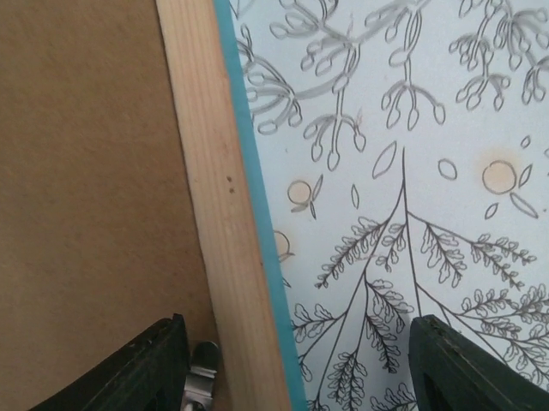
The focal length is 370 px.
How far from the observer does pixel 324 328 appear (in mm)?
106

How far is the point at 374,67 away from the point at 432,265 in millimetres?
59

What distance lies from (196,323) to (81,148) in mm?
60

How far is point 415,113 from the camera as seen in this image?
0.103m

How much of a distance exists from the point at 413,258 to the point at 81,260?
3.76 inches

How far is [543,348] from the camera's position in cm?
9.6

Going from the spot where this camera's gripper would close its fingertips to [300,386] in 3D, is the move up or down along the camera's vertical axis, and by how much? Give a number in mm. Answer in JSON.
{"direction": "down", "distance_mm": 17}

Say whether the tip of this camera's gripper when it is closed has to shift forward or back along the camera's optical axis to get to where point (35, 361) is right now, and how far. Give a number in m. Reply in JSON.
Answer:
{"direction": "forward", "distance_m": 0.018}

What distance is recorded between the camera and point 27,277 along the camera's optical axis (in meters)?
0.113

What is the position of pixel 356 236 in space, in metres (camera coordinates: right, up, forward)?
(0.023, -0.009, 0.105)

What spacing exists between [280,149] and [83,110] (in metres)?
0.058

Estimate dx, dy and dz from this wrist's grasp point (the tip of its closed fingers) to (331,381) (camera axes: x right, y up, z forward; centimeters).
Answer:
(1.0, -1.6, 1.0)

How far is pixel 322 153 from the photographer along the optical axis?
0.107m

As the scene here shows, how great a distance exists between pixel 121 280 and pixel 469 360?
9.0cm

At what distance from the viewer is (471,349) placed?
7.0cm

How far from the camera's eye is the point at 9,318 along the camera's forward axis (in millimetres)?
114

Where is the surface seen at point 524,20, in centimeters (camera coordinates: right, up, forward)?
(6.9, 5.1, 9.8)

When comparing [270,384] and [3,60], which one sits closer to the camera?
[270,384]

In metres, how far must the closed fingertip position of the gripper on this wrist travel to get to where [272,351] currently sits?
0.007

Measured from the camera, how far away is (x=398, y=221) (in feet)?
0.339

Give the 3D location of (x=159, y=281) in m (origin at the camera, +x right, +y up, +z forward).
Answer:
(-0.032, -0.021, 0.105)

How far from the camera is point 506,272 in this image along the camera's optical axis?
0.322ft

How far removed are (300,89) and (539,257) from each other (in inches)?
3.19
